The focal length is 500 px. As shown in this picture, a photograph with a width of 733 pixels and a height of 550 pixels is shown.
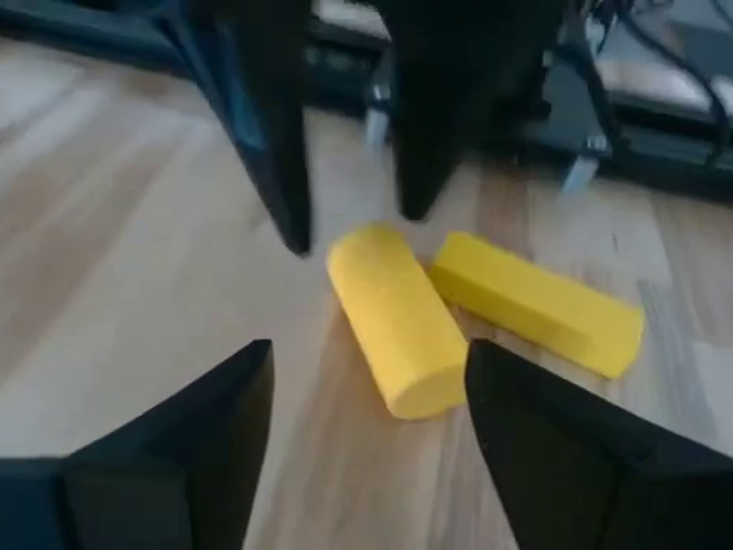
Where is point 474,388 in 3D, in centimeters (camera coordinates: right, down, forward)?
(2.2, 2.4, 10.5)

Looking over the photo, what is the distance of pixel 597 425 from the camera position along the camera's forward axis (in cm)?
7.0

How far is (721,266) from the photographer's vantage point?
0.210 metres

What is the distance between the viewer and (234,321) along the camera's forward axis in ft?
0.514

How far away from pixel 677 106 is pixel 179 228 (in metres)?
0.262

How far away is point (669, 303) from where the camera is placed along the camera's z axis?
191mm

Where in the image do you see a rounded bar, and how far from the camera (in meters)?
(396,320), 0.144 meters

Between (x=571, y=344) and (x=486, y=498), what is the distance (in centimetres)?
6.2

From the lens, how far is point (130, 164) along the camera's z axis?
207 millimetres

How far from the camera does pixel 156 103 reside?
0.800ft

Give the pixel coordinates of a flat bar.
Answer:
(536, 303)

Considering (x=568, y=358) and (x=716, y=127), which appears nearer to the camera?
(x=568, y=358)

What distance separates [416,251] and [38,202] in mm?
148

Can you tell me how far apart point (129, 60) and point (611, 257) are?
0.892ft

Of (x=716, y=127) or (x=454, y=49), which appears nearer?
(x=454, y=49)

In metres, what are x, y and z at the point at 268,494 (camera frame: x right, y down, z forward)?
(-0.025, 0.055, 0.121)

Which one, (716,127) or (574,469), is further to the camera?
(716,127)

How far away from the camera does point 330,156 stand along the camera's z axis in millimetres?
232

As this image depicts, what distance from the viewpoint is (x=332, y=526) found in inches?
4.68
